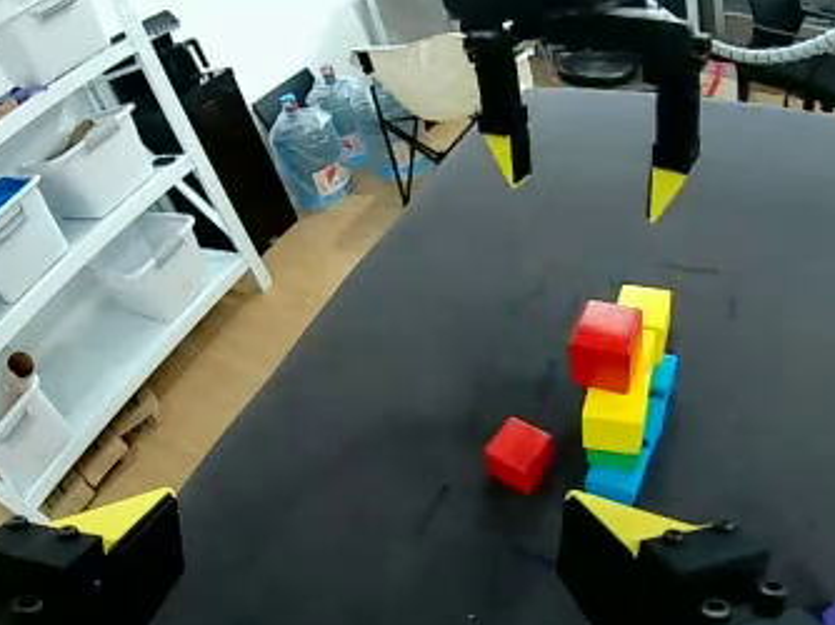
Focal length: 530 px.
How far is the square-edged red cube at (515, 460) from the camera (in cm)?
31.3
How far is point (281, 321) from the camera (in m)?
1.659
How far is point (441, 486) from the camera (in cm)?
32.0
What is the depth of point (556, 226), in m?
0.472
